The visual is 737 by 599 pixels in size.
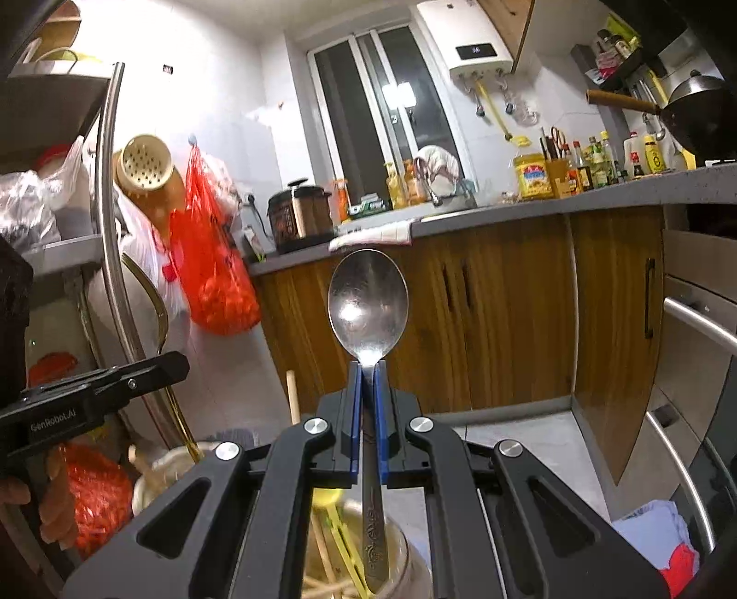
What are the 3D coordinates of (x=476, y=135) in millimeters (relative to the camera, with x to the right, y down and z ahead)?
(563, -843, 1172)

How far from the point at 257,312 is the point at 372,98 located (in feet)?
4.688

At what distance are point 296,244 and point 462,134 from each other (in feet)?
3.308

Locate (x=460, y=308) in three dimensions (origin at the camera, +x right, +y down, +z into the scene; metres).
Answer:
(0.306, 0.018, 0.875)

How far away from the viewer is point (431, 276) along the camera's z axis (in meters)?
0.880

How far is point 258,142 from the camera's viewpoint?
1.251 m

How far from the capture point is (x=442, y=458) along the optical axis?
0.206ft

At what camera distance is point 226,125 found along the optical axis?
1.021m

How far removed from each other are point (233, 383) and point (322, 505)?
965 millimetres

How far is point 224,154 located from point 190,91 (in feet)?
1.213

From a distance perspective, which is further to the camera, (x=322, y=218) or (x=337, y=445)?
(x=322, y=218)

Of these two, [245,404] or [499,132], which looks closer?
[245,404]

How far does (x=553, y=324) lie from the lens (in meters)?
0.784

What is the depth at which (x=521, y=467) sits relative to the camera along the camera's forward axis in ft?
0.180

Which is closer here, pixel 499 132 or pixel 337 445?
pixel 337 445

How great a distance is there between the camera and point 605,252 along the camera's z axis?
0.487 metres

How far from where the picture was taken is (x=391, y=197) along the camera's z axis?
1422 mm
